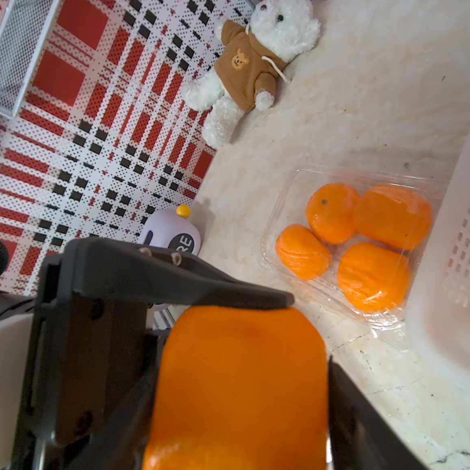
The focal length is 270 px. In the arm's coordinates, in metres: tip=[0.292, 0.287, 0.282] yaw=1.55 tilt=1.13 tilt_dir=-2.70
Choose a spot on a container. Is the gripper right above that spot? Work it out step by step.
Container: pixel (321, 289)
Spot straight below the gripper: (428, 385)
Gap right in the image ≈ -0.098 m
Gap up in the image ≈ 0.110 m
Image right, in the arm's axes = (cos(yaw), sin(yaw)) = (cos(1.55), sin(1.55)) = (0.021, 1.000)
Image up, in the arm's axes = (-sin(yaw), cos(yaw)) = (-1.000, 0.021)
Move = gap right · image right + gap up · image up = -0.098 · (0.021, 1.000) + 0.110 · (-1.000, 0.021) = (-0.112, -0.096) m
Goal = tip + move = (0.292, 0.287) + (-0.112, -0.096) = (0.180, 0.191) m
Length of the move = √((-0.112)² + (-0.096)²) = 0.148 m
Lined up (within 0.02 m)? 0.148 ≥ 0.02, so no
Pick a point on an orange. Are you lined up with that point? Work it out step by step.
Orange: pixel (392, 214)
Spot straight below the gripper: (428, 385)
Gap right in the image ≈ 0.023 m (as if seen from straight overhead; perspective puts the point's pixel left of the landing spot)
Gap up in the image ≈ 0.147 m
Image right, in the arm's axes = (cos(yaw), sin(yaw)) = (cos(1.55), sin(1.55)) = (0.021, 1.000)
Image up, in the arm's axes = (-sin(yaw), cos(yaw)) = (-1.000, 0.021)
Move = gap right · image right + gap up · image up = 0.023 · (0.021, 1.000) + 0.147 · (-1.000, 0.021) = (-0.147, 0.026) m
Goal = tip + move = (0.292, 0.287) + (-0.147, 0.026) = (0.145, 0.313) m
Length of the move = √((-0.147)² + 0.026²) = 0.149 m
Lined up (within 0.02 m)? 0.149 ≥ 0.02, so no
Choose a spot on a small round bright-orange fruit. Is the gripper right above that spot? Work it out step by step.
Small round bright-orange fruit: pixel (332, 201)
Spot straight below the gripper: (428, 385)
Gap right in the image ≈ -0.039 m
Gap up in the image ≈ 0.191 m
Image right, in the arm's axes = (cos(yaw), sin(yaw)) = (cos(1.55), sin(1.55)) = (0.021, 1.000)
Image up, in the arm's axes = (-sin(yaw), cos(yaw)) = (-1.000, 0.021)
Move = gap right · image right + gap up · image up = -0.039 · (0.021, 1.000) + 0.191 · (-1.000, 0.021) = (-0.192, -0.035) m
Goal = tip + move = (0.292, 0.287) + (-0.192, -0.035) = (0.100, 0.252) m
Length of the move = √((-0.192)² + (-0.035)²) = 0.195 m
Lined up (within 0.02 m)? 0.195 ≥ 0.02, so no
